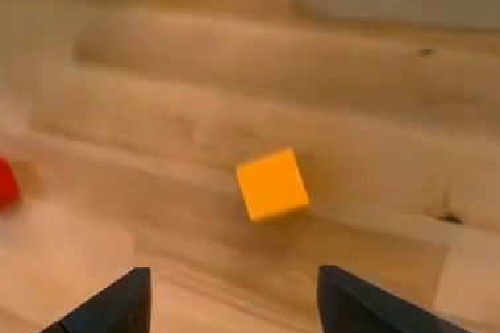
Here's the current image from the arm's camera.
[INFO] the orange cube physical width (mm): 31
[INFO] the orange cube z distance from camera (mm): 215
